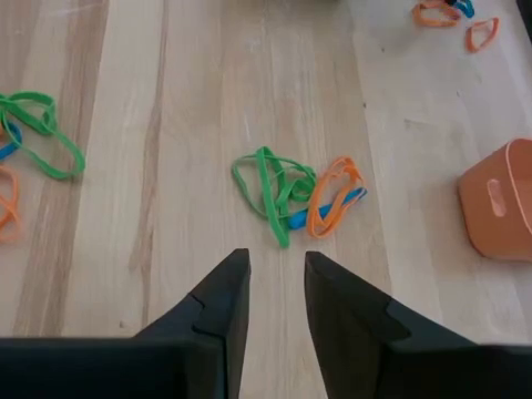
<question>From the fingertips, how far forward (along the gripper axis) is the orange basket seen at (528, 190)? Round it. Spell it out.</question>
<answer>Twenty-six centimetres</answer>
<question>left or right of the gripper, the orange basket?</question>
<answer>Right</answer>
